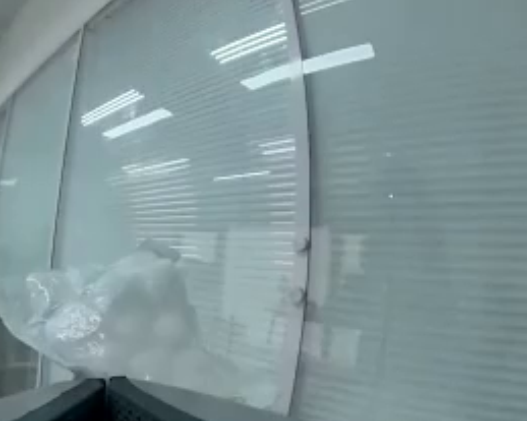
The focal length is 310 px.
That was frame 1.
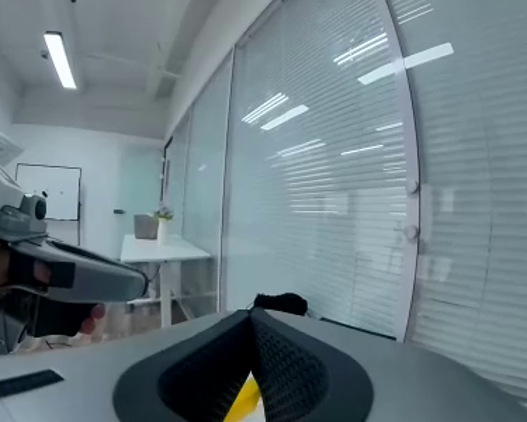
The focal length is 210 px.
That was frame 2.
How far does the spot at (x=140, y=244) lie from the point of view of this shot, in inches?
67.1 in
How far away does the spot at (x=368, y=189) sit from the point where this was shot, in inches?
21.5 in
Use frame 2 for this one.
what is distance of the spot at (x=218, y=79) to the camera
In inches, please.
64.2 in
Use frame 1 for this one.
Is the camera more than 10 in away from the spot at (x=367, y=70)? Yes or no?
yes
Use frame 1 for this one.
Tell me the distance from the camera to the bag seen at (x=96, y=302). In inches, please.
4.3 in
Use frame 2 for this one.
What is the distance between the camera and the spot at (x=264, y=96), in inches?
39.6 in
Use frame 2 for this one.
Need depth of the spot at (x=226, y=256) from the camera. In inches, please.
50.0 in
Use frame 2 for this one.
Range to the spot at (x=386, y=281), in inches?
19.3 in
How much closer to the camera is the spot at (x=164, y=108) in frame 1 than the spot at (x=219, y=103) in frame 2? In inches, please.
22.6 in
